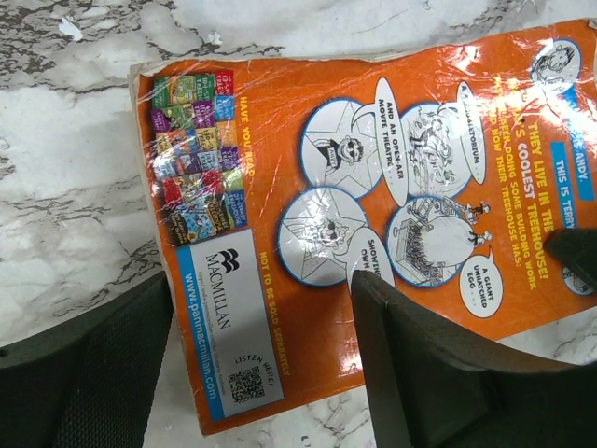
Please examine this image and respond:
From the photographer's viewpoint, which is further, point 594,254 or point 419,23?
point 419,23

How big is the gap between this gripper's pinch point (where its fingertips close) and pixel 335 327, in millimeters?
32

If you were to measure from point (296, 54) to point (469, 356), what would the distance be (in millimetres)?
153

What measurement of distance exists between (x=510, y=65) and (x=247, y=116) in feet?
0.387

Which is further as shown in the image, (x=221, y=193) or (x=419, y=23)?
(x=419, y=23)

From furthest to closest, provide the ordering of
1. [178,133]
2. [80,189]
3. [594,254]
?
[594,254]
[80,189]
[178,133]

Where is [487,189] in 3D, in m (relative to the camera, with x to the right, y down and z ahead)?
(0.080, -0.015, 0.173)

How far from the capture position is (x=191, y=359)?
0.133m

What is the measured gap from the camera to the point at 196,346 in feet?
0.437

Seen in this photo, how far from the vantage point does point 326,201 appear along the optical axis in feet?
0.485

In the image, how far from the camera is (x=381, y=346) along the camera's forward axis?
0.107 m

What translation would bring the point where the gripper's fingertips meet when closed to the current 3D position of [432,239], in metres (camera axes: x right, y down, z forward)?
(0.067, -0.014, 0.017)

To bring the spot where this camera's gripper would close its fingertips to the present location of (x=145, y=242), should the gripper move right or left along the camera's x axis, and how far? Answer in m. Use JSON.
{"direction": "left", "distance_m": 0.049}

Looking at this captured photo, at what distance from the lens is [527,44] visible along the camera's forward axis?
0.175 meters

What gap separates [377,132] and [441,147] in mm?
30

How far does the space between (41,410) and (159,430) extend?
0.374 ft

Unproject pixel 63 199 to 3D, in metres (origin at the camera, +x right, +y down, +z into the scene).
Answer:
(-0.089, -0.009, 0.150)

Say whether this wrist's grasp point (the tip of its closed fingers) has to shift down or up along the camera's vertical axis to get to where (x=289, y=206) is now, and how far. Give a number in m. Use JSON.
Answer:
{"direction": "up", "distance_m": 0.026}

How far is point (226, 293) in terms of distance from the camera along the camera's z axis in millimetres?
135

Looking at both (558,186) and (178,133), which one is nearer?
(178,133)

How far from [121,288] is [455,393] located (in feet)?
0.436

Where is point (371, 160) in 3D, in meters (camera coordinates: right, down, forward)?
(0.027, -0.024, 0.154)

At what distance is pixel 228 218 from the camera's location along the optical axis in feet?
0.439

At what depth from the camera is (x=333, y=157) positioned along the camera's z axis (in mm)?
148

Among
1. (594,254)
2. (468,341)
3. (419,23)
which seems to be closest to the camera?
(468,341)

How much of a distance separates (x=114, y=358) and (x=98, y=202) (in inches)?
3.32

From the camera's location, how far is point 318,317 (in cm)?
14.8
